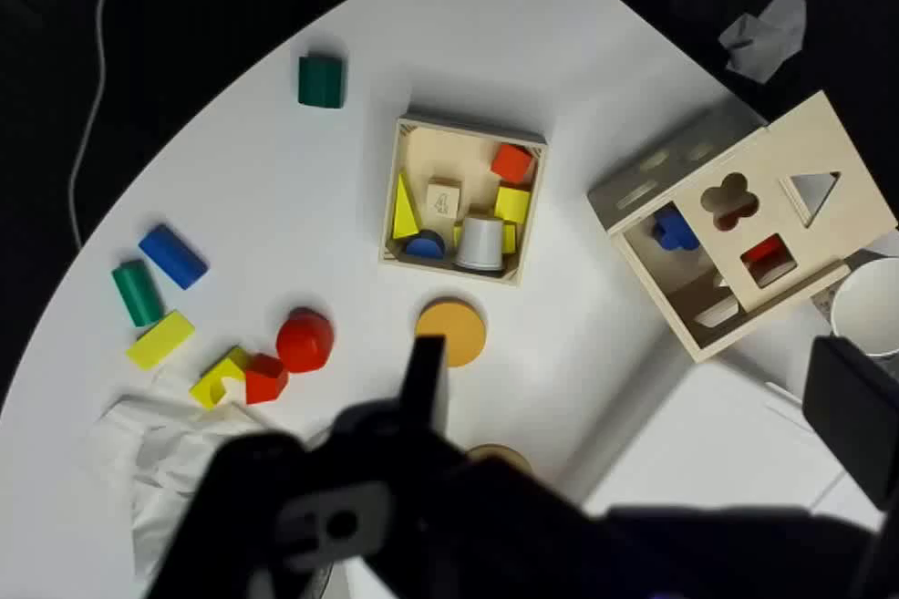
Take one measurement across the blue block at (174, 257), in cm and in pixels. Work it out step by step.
Real size ≈ 6.4 cm
Edges: (148, 232), (197, 279)
Size in pixels = sqrt((197 - 148)^2 + (279 - 232)^2) = 68 px
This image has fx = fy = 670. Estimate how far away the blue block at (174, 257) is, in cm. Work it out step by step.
Depth = focal length * real size / size in pixels = 670 * 6.4 / 68 = 63.1 cm
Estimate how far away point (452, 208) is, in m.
0.63
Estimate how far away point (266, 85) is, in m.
0.62
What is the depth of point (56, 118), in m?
1.37
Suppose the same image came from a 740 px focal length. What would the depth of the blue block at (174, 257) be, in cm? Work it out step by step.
Depth = focal length * real size / size in pixels = 740 * 6.4 / 68 = 69.6 cm
